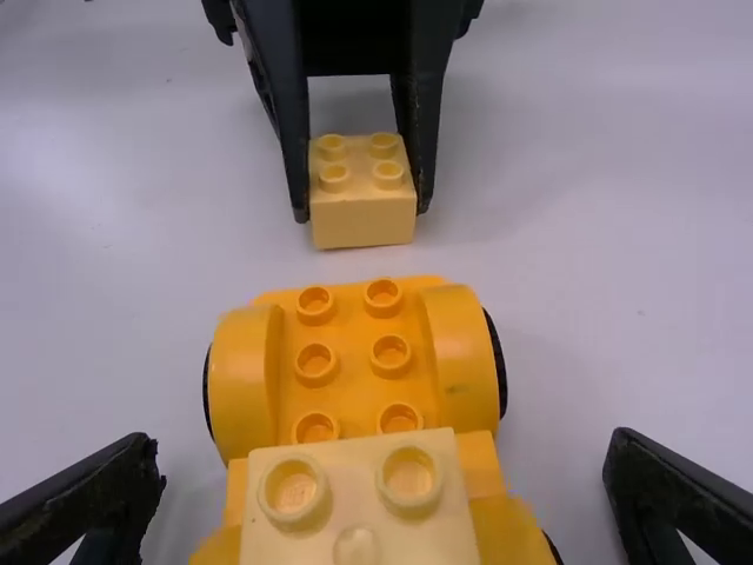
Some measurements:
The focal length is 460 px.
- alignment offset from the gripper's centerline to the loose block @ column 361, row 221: 6 mm to the left, then 29 mm up
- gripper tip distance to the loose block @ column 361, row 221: 74 mm
